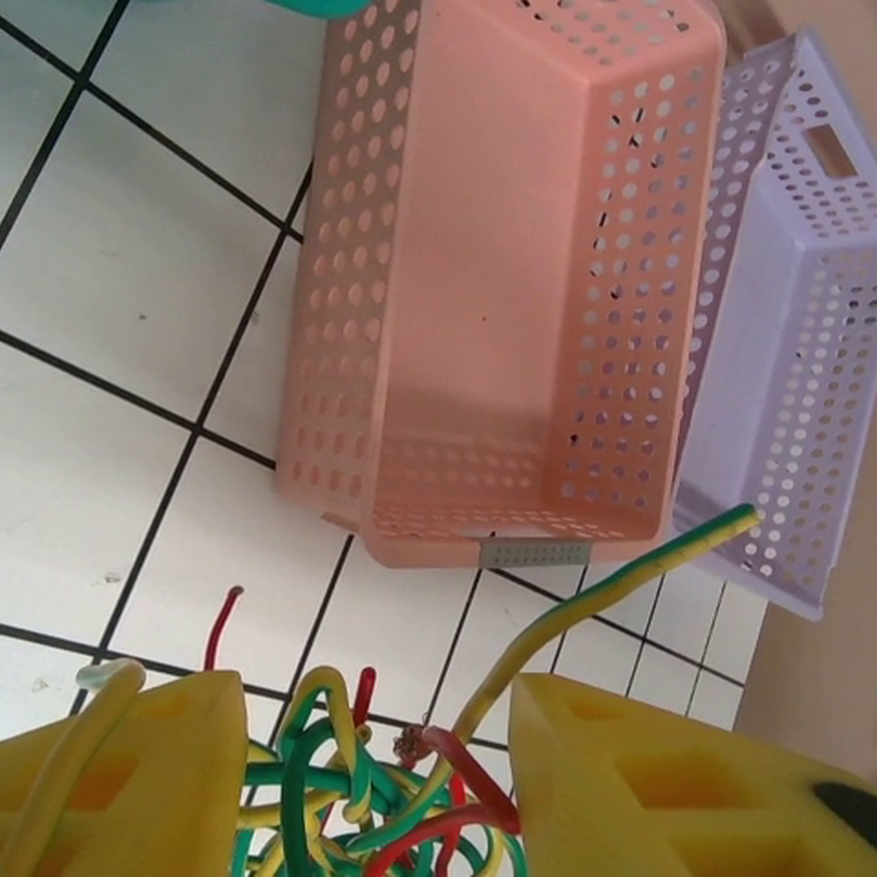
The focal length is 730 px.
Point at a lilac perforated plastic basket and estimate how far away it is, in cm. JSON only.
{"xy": [808, 311], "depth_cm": 62.6}
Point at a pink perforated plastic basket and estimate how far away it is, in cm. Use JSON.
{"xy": [499, 274], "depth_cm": 41.1}
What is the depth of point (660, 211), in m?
0.404
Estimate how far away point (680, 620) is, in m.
0.577
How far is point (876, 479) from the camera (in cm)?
70.2
